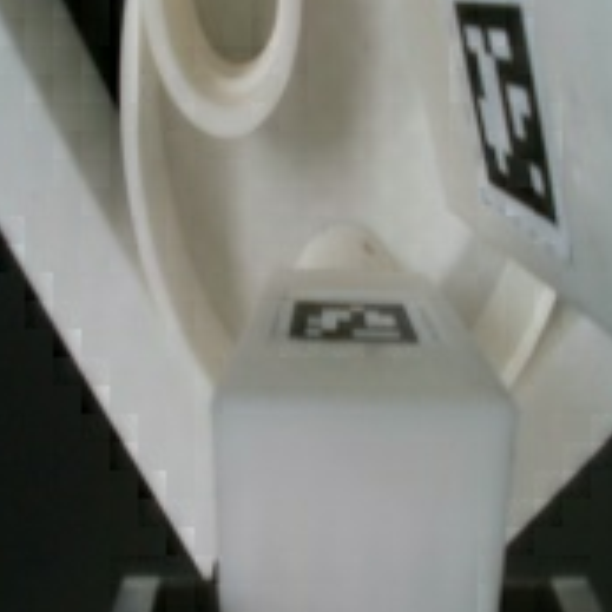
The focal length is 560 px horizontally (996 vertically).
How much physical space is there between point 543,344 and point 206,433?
8.2cm

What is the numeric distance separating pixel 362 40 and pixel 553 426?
7.1cm

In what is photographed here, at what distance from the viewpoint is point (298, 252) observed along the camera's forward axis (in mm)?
152

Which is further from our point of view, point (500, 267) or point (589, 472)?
point (589, 472)

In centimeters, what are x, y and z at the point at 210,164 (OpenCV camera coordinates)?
(-2.5, -2.1, 14.5)

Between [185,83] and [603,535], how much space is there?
0.148m

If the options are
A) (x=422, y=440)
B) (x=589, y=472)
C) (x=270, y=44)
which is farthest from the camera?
(x=589, y=472)

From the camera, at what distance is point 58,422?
0.173 metres

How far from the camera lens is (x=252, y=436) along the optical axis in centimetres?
6.7

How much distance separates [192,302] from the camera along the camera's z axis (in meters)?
0.139

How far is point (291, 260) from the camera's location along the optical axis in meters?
0.152

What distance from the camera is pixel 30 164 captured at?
126 millimetres

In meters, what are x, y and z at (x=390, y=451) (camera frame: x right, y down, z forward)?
(0.010, 0.010, 0.067)

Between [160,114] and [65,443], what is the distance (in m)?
0.075

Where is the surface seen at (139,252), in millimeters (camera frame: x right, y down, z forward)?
(-39, -7, 133)

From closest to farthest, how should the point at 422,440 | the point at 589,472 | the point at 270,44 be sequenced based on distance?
the point at 422,440 → the point at 270,44 → the point at 589,472

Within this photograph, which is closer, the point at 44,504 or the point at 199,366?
the point at 199,366

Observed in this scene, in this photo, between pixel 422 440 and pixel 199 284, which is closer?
pixel 422 440

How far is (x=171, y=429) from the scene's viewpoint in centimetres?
13.9

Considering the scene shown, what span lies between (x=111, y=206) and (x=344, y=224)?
0.193 feet

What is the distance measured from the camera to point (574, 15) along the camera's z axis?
66 mm

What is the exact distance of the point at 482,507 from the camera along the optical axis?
2.71 inches

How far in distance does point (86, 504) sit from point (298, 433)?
0.442 ft
